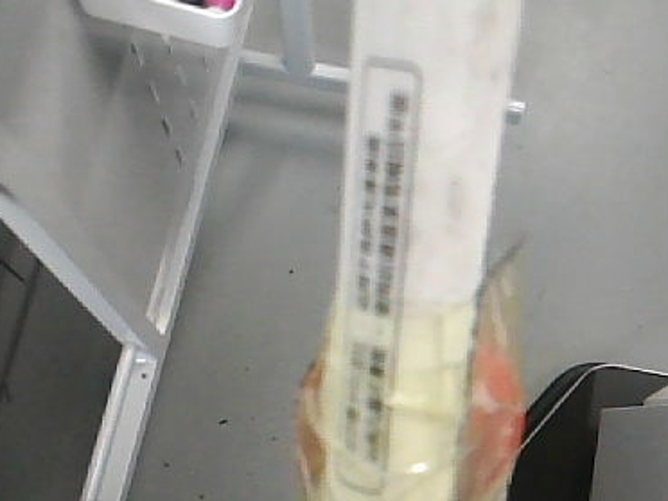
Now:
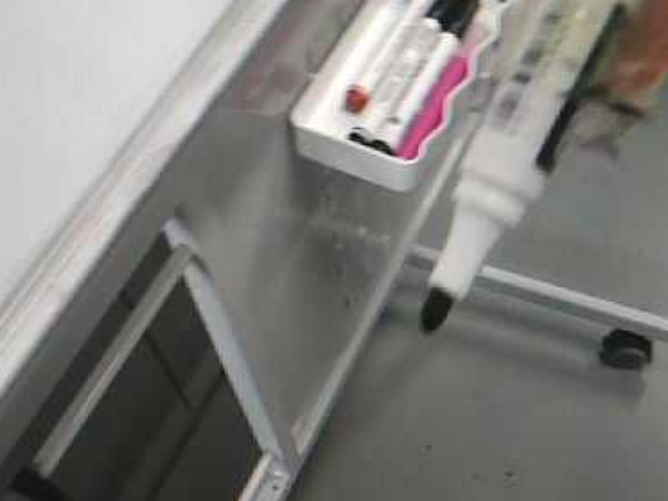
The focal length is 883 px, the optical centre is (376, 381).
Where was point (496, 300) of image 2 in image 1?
[333, 100]
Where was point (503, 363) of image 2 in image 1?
hidden
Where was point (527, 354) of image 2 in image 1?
hidden
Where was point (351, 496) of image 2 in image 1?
[219, 338]
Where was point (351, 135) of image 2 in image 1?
out of view
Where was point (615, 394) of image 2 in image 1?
hidden
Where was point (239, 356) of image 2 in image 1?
[73, 267]
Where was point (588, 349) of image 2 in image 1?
hidden
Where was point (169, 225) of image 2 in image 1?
out of view
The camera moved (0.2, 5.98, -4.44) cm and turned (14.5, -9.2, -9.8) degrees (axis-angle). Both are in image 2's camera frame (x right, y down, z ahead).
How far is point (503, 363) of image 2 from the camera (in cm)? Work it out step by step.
Match in image 1: hidden, so can't triangulate
Depth by eye ≈ 121.1 cm
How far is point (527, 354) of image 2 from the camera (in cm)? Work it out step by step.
Match in image 1: hidden, so can't triangulate
Depth by eye ≈ 121.4 cm
